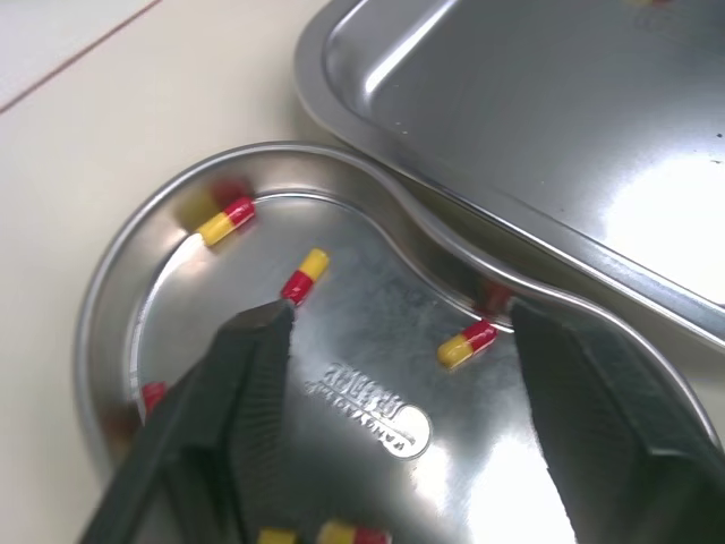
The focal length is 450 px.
### Is the spot at 359,521 at less than 8 centimeters from the camera?
No

### Is the spot at 210,272 at less than 10 centimeters from the camera?
No

### Is the spot at 663,34 at less than 9 centimeters from the camera?
No

